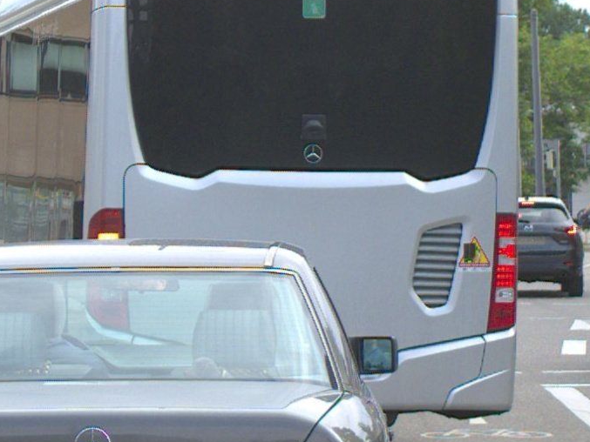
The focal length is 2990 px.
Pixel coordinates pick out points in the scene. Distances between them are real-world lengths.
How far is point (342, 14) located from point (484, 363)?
6.94ft

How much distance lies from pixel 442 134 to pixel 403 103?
278mm

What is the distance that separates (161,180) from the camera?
54.5 ft

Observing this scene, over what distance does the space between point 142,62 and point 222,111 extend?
0.53 metres

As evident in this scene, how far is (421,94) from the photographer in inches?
665

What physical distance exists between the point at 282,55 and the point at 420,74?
79 cm

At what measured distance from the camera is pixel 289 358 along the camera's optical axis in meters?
8.95

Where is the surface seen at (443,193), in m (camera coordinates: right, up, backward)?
(0.83, 0.15, -16.87)

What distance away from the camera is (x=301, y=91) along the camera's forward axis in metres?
16.7

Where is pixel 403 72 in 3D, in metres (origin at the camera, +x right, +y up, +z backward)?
(0.60, 0.82, -16.77)

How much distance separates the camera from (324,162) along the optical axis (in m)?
16.8

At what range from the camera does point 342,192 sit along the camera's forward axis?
1675cm

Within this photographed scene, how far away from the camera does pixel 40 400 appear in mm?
8377

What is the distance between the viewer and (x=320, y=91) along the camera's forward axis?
54.8 ft

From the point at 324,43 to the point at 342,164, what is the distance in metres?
0.68

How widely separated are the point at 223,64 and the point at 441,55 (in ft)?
4.07

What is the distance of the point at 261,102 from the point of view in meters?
16.7

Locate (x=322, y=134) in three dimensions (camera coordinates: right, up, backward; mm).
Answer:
(155, 482, -16735)
